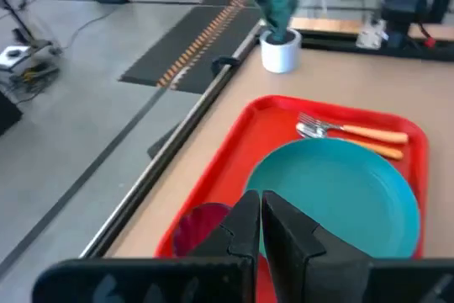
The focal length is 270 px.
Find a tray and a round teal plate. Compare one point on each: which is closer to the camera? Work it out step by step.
Tray: pixel (261, 130), depth ≈ 57.8 cm
Round teal plate: pixel (335, 179), depth ≈ 45.9 cm
Depths: 45.9 < 57.8
Answer: round teal plate
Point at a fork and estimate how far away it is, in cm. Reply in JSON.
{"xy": [394, 137], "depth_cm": 49.7}
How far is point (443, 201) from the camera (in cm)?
42.4
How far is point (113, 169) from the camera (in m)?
1.861
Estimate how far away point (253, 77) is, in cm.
70.5
